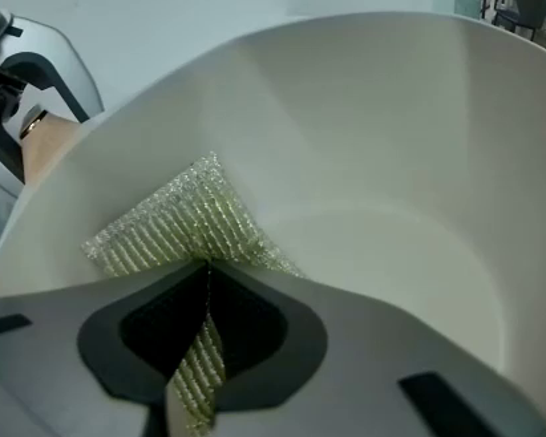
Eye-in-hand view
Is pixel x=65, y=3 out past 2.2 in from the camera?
Yes.
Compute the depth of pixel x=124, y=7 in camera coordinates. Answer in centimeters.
It's roughly 15.6 cm from the lens.
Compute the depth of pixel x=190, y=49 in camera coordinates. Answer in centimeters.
29.3 cm or so.
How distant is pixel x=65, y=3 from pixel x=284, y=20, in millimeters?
I'd say 485 mm.
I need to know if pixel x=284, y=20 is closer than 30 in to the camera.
Yes.
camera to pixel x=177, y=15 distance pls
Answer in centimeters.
Somewhere near 22.2 cm.
